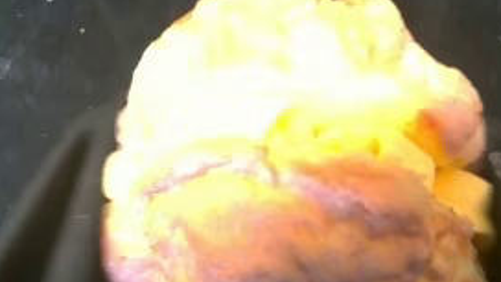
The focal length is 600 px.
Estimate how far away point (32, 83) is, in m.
0.13
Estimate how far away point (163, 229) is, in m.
0.08
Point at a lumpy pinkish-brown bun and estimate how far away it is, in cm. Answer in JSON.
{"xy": [297, 216], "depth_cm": 7.8}
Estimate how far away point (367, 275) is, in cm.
7.9
